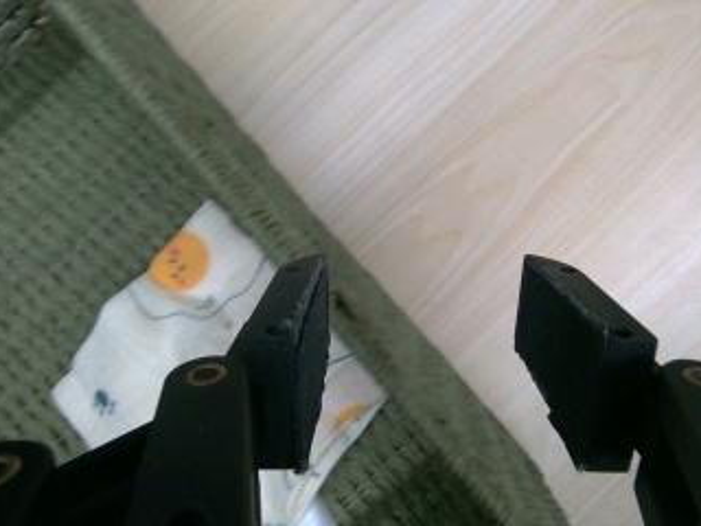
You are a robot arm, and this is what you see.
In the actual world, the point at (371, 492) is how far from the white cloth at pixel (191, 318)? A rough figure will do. 13 centimeters
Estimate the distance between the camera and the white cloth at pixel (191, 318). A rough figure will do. 25 centimeters
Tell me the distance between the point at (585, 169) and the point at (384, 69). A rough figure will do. 12 centimeters
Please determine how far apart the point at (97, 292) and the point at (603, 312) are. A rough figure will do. 28 centimeters
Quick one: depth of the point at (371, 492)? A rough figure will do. 26 centimeters
